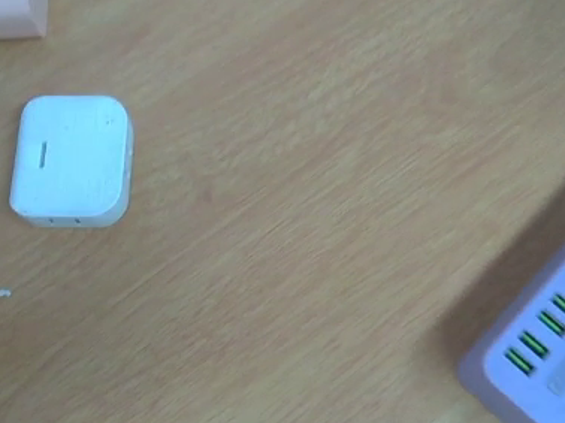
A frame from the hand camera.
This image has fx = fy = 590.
Query: If the image were mistakenly rotated a full 360 degrees, which side of centre would the white adapter land on, left or right?
Result: left
Query: Would the white adapter be on the right or left hand side of a person looking over the camera's shoulder?
Result: left
